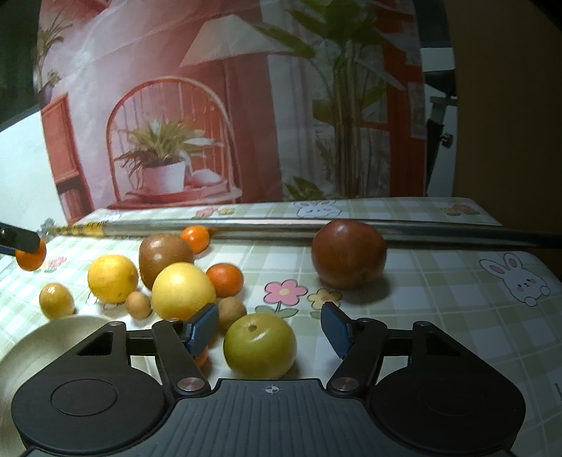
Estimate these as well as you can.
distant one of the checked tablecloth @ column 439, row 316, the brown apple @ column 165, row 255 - The brown apple
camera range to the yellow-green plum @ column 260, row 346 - 15.0 cm
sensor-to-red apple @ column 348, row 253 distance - 21.6 cm
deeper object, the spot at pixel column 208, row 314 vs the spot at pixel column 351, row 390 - The spot at pixel column 208, row 314
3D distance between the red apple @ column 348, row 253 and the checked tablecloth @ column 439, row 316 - 10.2 cm
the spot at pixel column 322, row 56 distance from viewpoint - 49.6 cm
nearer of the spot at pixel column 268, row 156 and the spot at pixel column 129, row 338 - The spot at pixel column 129, row 338
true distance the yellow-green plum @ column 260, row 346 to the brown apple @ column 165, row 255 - 13.9 cm
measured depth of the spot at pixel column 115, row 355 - 6.4 cm
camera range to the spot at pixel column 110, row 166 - 69.4 cm
